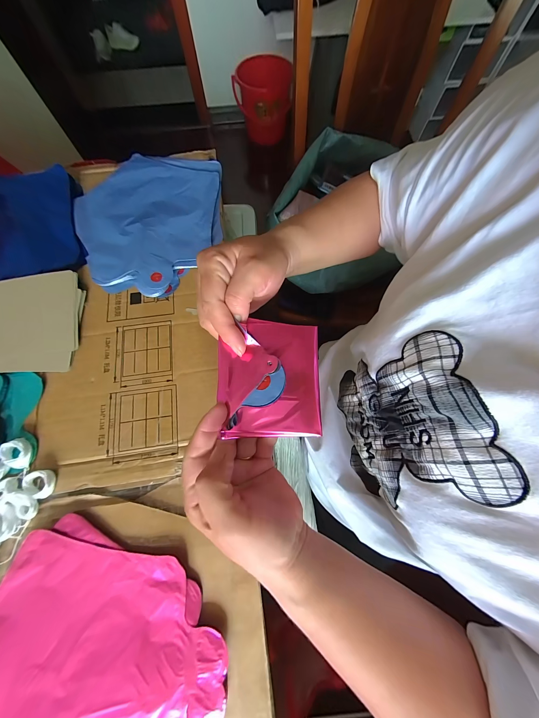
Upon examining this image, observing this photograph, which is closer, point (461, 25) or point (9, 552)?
point (9, 552)

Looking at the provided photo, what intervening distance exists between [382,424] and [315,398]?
2.71 inches

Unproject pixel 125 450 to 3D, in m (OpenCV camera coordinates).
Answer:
(-0.167, 0.106, 0.284)

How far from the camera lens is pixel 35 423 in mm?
294

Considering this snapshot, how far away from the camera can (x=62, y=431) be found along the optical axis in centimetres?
29.0

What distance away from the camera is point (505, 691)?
155 mm

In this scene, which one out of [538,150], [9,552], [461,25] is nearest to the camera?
[538,150]

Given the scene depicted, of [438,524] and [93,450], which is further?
[93,450]

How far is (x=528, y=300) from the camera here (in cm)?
14.0

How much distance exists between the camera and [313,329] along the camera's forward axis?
219 millimetres

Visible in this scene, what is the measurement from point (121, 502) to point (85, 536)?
0.132 feet

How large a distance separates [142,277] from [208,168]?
0.757 ft

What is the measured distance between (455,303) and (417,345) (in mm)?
35

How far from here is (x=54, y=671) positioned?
0.225 metres

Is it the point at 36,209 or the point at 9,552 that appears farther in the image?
the point at 36,209

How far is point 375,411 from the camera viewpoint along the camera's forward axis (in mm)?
221

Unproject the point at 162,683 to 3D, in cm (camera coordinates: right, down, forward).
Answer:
(-9.4, 28.4, 21.5)

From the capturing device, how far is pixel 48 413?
0.297 m

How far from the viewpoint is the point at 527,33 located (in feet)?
4.311

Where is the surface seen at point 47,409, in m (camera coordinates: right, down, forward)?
(-0.271, 0.062, 0.299)

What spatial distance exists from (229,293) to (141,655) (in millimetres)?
332

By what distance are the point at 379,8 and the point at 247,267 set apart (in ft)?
2.557

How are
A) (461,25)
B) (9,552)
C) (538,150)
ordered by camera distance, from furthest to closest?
1. (461,25)
2. (9,552)
3. (538,150)
